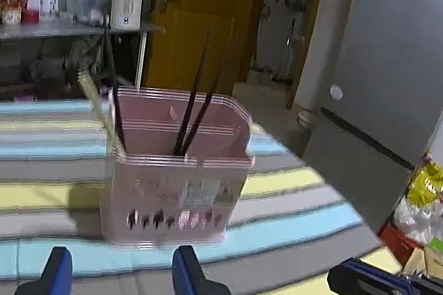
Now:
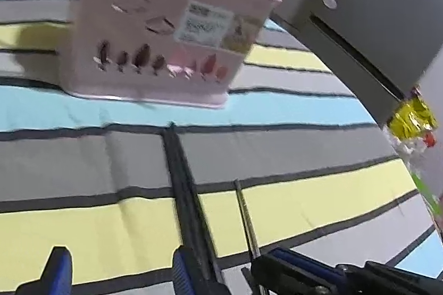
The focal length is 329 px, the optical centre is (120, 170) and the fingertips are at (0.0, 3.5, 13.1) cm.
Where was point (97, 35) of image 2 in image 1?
[127, 207]
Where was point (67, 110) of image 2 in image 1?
[109, 258]
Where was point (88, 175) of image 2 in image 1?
out of view
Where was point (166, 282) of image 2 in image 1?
out of view
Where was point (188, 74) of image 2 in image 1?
[192, 225]
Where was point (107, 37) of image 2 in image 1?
[134, 208]
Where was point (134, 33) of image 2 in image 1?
[152, 204]
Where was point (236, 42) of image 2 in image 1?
[226, 198]
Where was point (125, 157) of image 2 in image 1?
[149, 288]
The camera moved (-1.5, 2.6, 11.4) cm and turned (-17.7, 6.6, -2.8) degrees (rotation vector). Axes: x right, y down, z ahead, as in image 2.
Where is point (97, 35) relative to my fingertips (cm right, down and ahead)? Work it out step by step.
In image 1: (127, 207)
Lens distortion: too large to triangulate
Depth: about 20.6 cm
Right of the camera: about -1.6 cm
Down from the camera: about -9.0 cm
From the fingertips = (right, down, depth) - fingertips = (-1.6, -9.0, 20.6) - (0.0, 3.5, 13.1) = (-1.6, -12.5, 7.5) cm
If I closed now, would that point be between the fingertips? no
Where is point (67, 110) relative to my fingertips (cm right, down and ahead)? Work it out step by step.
In image 1: (109, 258)
Lens distortion: too large to triangulate
Depth: about 22.3 cm
Right of the camera: about -3.7 cm
Down from the camera: about -4.2 cm
From the fingertips = (right, down, depth) - fingertips = (-3.7, -4.2, 22.3) - (0.0, 3.5, 13.1) = (-3.7, -7.7, 9.2) cm
If I closed now, would that point be between the fingertips? no
